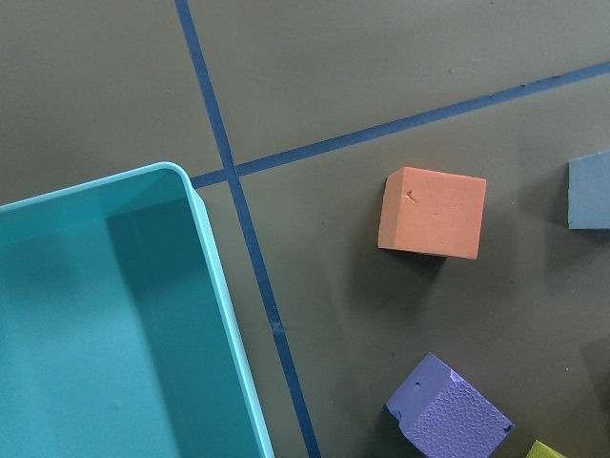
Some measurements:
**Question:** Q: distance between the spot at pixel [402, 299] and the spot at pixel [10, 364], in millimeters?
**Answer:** 327 mm.

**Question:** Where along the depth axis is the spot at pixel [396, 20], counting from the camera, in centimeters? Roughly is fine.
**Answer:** 38 cm.

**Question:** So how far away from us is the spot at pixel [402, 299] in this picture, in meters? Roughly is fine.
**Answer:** 0.38 m.

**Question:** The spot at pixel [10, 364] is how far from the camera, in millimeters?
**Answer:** 357 mm.

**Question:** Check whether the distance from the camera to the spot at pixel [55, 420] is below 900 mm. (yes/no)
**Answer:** Yes.

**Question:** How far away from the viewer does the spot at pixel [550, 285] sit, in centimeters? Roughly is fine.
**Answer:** 39 cm.

